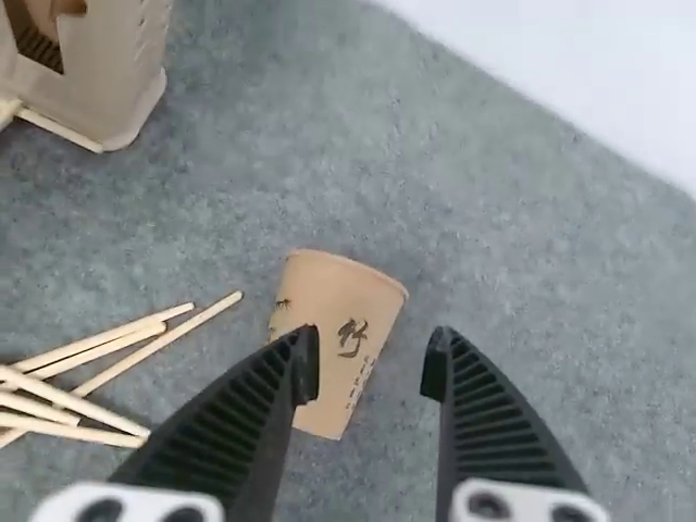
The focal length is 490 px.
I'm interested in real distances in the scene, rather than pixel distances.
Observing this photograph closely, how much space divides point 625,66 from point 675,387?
281 mm

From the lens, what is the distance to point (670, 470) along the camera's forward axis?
41.0 cm

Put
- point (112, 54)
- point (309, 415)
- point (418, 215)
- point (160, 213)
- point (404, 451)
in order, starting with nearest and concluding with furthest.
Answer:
point (112, 54) → point (309, 415) → point (160, 213) → point (404, 451) → point (418, 215)

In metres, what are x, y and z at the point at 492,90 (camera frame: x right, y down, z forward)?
(0.117, -0.150, 0.433)

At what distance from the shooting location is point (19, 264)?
25.1cm

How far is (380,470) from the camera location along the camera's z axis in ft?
1.008

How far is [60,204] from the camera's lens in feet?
0.874

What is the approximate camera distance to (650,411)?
0.417 m

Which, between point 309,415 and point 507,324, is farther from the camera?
point 507,324

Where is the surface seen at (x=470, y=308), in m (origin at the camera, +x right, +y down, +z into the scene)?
(0.083, 0.035, 0.366)

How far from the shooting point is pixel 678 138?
45.8 centimetres

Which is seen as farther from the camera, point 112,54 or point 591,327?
point 591,327

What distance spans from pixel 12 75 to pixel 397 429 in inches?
11.41

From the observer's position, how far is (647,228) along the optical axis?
0.476 m

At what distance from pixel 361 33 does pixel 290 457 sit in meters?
0.312

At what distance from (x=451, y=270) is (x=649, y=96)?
24.0cm

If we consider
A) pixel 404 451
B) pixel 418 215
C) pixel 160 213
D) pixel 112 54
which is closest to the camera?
pixel 112 54

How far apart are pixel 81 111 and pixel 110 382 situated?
0.461 ft

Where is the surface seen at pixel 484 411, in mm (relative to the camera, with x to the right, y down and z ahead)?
(25, 30, 98)

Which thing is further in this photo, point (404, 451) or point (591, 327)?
point (591, 327)

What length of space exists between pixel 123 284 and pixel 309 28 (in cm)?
22.8

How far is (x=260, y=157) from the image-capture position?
1.062ft

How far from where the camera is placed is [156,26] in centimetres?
22.9
